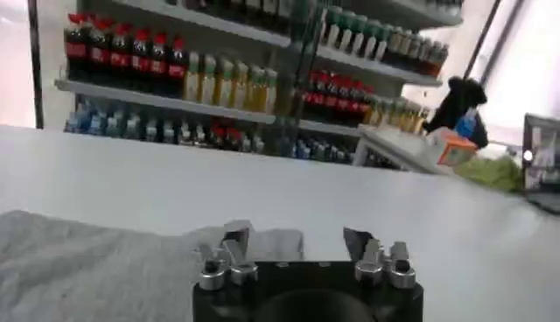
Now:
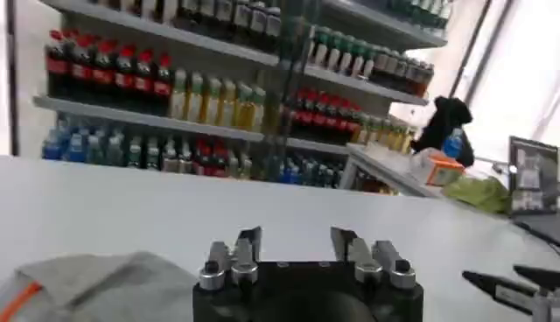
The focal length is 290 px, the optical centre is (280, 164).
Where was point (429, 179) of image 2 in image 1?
[441, 159]
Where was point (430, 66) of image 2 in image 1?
[445, 47]
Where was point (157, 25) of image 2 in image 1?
[170, 7]
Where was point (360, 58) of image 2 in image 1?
[372, 38]
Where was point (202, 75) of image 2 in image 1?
[215, 57]
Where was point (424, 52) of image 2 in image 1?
[439, 31]
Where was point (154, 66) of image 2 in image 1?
[168, 48]
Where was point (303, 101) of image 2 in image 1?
[314, 83]
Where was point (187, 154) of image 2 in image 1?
[201, 136]
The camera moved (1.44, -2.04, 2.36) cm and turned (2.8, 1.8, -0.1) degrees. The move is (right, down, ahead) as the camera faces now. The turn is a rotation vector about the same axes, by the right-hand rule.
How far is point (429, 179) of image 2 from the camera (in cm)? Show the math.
Match in image 1: (441, 159)
Lens distortion: small
Corrected for the turn = (441, 159) rotated by (-2.8, -1.8, 0.1) degrees = (429, 173)
Disparity in y = 173 - 179 = -6 px, too small to triangulate
Depth by eye ≈ 102.8 cm
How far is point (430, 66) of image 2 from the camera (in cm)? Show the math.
Match in image 1: (445, 47)
Lens distortion: small
Corrected for the turn = (445, 47) rotated by (-2.8, -1.8, 0.1) degrees = (431, 65)
Disparity in x = 431 - 430 = 1 px, too small to triangulate
Depth by eye ≈ 165.2 cm
